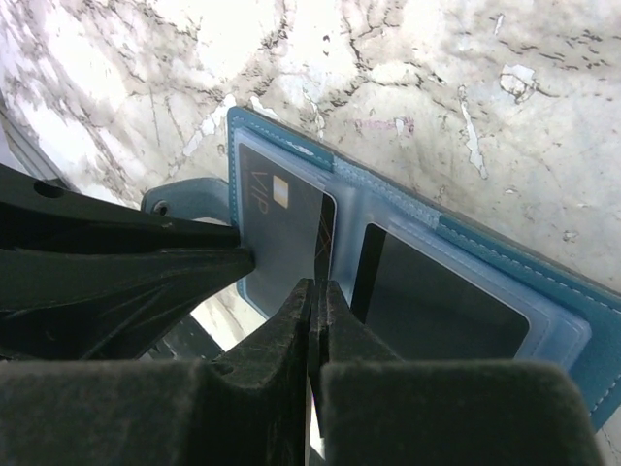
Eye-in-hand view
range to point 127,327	17.4 cm
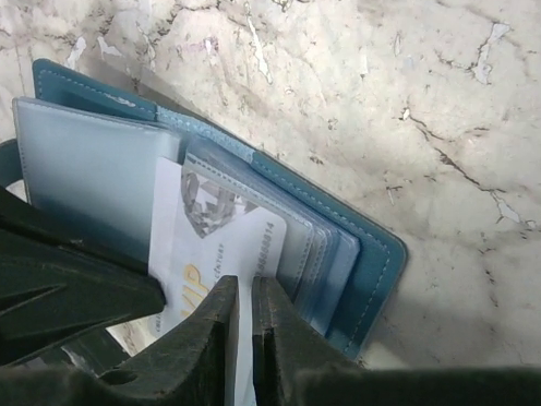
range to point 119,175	17.9 cm
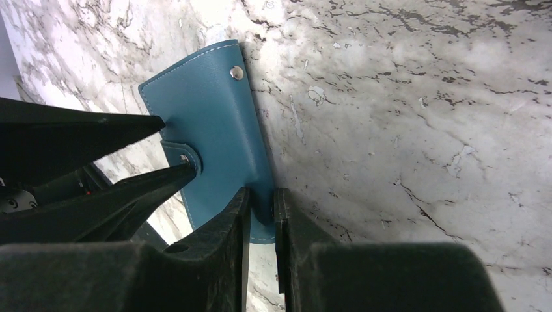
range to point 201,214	18.3 cm
